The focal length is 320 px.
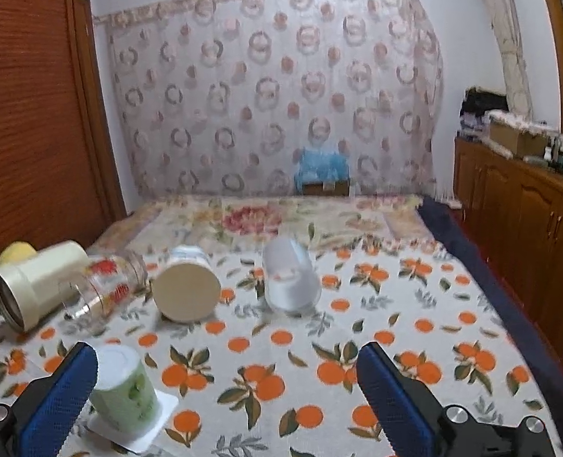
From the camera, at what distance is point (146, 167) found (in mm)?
2283

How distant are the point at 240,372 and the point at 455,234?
110.6cm

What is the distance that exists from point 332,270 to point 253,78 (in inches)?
76.24

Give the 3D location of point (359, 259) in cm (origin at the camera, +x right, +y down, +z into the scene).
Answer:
(10.9, 4.1, 43.4)

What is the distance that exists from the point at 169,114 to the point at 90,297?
2119 mm

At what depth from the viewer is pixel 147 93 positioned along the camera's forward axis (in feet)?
6.76

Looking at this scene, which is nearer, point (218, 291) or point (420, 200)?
point (218, 291)

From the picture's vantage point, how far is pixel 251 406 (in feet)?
0.73

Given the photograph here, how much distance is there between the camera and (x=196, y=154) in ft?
7.31

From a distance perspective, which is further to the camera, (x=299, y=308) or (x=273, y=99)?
(x=273, y=99)

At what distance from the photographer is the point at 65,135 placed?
3.509ft

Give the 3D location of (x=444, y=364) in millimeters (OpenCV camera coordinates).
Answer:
(153, 117, 246)

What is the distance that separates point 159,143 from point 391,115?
1.67 meters

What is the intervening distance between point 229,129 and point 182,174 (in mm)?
496

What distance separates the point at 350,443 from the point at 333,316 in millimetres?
149

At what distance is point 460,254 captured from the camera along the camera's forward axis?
3.204 ft

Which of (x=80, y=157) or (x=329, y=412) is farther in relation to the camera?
(x=80, y=157)

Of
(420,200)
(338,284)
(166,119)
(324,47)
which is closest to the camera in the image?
(338,284)

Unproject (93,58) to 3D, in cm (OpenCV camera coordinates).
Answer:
(-127.4, -128.0, 178.1)

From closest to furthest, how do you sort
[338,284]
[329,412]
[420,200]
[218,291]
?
[329,412] < [218,291] < [338,284] < [420,200]

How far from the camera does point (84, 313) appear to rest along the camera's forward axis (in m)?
0.34

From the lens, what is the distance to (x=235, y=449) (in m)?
0.18

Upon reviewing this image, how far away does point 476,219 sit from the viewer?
70.68 inches
